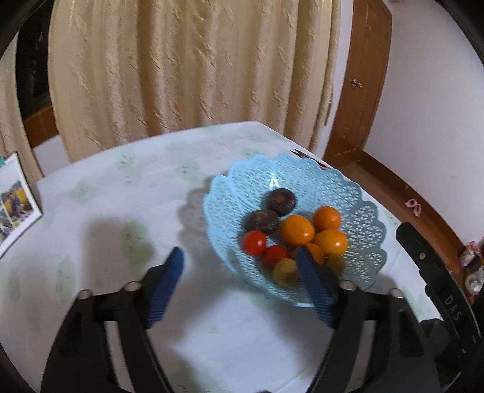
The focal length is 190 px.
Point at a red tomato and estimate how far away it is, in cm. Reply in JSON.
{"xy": [254, 242], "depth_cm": 18.8}
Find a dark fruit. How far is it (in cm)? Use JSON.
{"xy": [281, 199], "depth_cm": 24.0}
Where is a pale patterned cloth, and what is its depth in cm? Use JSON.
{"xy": [135, 70], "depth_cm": 43.5}
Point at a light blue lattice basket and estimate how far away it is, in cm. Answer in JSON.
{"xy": [236, 194], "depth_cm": 24.1}
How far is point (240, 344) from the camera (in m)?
0.133
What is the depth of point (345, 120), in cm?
136.3
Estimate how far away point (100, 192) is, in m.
0.264
